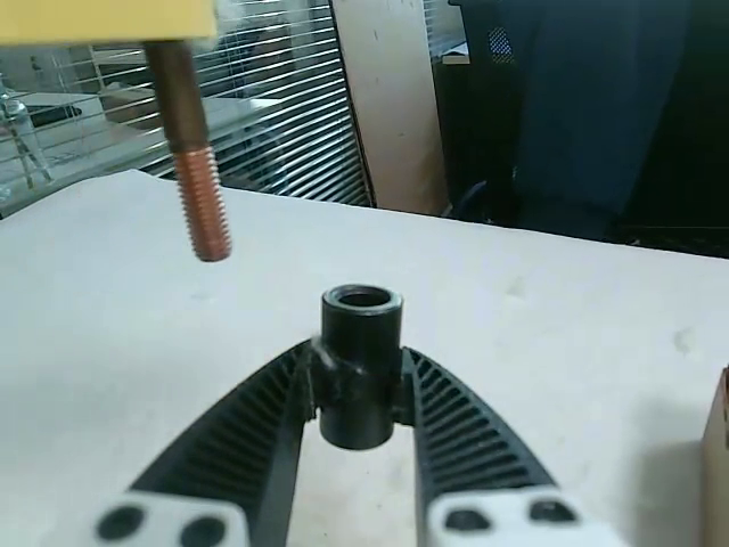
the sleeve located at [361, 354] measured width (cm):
2
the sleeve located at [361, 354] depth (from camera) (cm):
13
